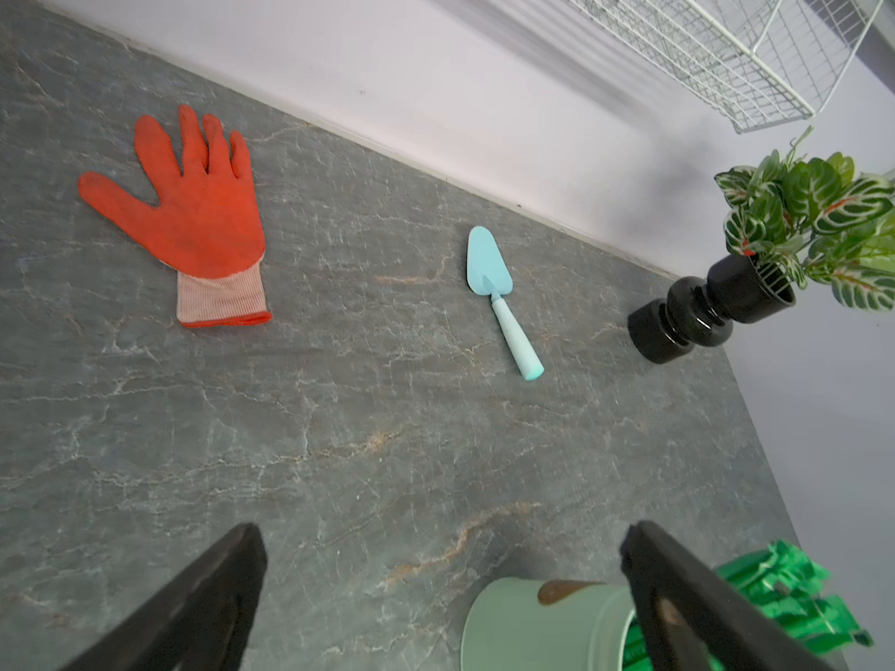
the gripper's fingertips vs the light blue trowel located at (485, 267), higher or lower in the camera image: lower
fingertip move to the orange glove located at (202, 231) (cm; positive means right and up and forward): [-21.4, 0.8, 28.4]
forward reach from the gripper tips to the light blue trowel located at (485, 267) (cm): 41.3
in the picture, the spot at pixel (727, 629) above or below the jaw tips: below
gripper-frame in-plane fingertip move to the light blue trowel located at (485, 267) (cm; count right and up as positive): [6.5, -6.5]
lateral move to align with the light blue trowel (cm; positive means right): 6.5
